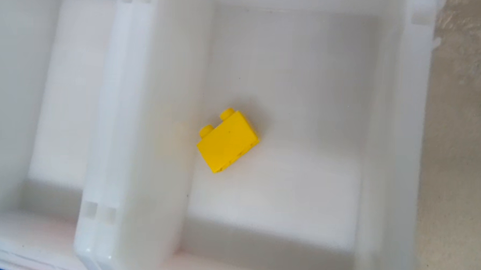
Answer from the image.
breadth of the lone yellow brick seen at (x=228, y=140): 2.2 centimetres
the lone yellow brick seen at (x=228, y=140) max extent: 3.2 centimetres
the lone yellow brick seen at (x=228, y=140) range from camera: 20.5 centimetres
